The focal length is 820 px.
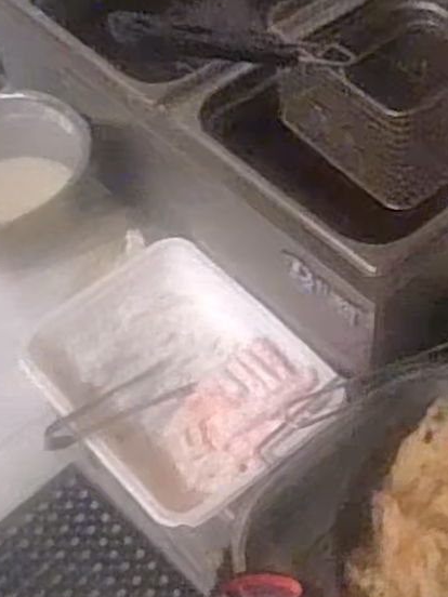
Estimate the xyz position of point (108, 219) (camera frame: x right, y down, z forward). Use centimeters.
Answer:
(-11.6, -7.9, 85.6)

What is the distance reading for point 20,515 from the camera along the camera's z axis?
152.7cm

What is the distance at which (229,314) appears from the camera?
77.3 centimetres

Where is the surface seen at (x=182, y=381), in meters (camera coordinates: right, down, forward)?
(-0.037, 0.077, 0.746)

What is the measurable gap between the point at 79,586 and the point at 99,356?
0.870 metres

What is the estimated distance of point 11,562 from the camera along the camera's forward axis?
1506mm

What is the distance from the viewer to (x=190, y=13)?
939mm

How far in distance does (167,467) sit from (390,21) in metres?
0.468

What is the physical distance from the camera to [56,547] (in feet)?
4.965

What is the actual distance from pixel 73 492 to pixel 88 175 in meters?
0.869

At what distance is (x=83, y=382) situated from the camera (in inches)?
29.34

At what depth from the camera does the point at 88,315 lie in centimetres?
78.1

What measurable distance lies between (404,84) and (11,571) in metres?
1.145

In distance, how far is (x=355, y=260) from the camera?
611 millimetres

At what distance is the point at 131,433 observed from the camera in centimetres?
72.5

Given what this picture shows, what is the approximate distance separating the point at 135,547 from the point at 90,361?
2.743 ft

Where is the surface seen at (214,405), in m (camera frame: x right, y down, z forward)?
(-0.007, 0.093, 0.706)

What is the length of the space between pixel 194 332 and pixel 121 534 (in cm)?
84.4
